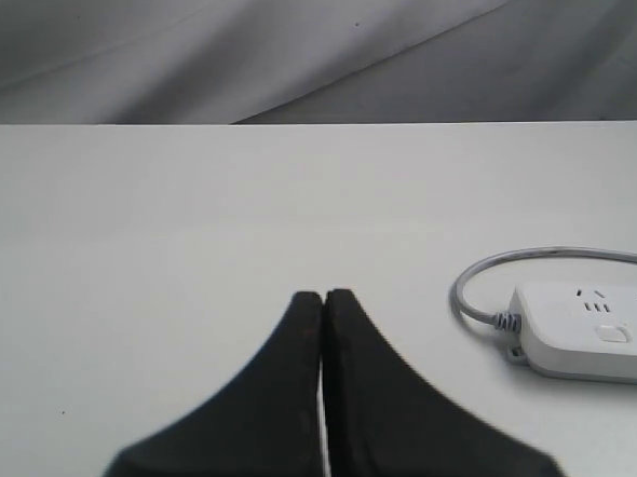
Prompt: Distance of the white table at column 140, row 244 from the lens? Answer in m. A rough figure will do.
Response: 0.46 metres

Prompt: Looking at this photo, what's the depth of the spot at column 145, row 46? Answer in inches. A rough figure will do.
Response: 33 inches

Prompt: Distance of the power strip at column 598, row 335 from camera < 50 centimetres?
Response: yes

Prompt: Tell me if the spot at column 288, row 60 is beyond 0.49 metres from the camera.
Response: yes

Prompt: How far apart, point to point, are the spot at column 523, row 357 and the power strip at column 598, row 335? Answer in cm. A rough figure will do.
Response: 5 centimetres

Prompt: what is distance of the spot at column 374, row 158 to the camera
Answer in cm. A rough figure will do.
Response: 61 centimetres

